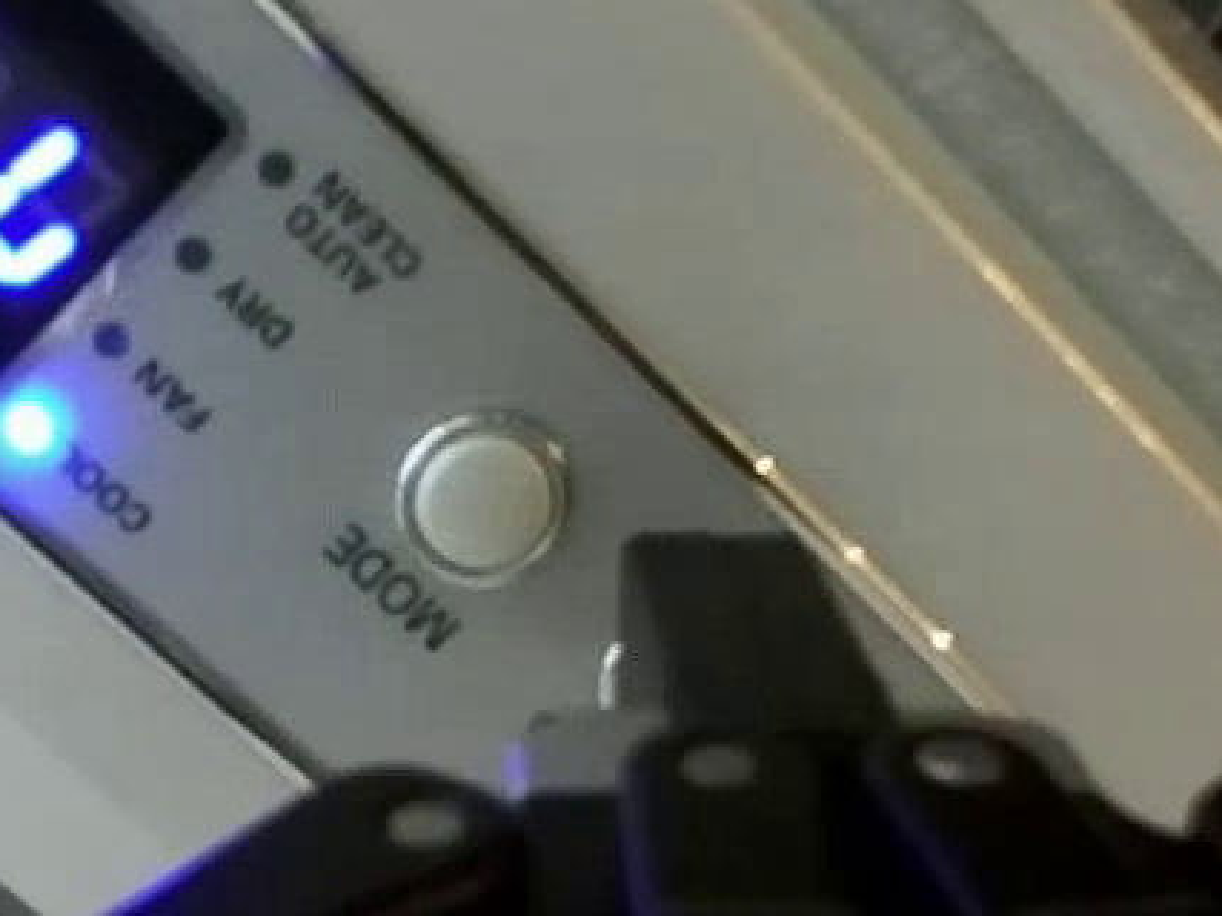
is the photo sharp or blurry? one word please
blurry
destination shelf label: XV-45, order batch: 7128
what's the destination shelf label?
the destination shelf label is XV-45.
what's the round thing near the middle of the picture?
a push button
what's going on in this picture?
a black gripper is reaching over the control panel of what looks like an air conditioner, with a round button, some printed labels and glowing blue lights.
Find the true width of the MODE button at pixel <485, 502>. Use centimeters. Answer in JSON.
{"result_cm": 1.5}
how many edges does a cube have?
twelve edges
